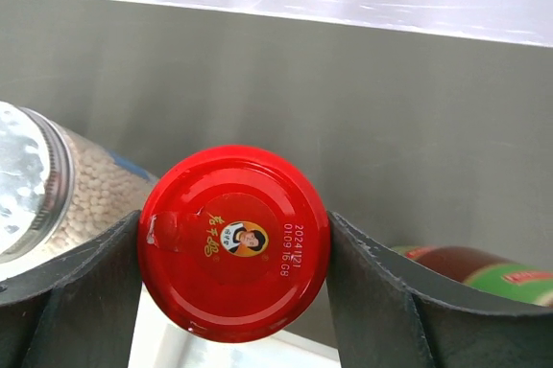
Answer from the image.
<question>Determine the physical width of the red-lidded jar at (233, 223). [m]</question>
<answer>Around 0.063 metres</answer>
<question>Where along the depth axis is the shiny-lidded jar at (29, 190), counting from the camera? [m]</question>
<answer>Around 0.120 metres</answer>
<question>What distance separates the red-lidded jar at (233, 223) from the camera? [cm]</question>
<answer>Around 12.5 centimetres</answer>
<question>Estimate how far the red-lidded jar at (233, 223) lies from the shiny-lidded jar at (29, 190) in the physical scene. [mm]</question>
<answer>Around 67 millimetres</answer>
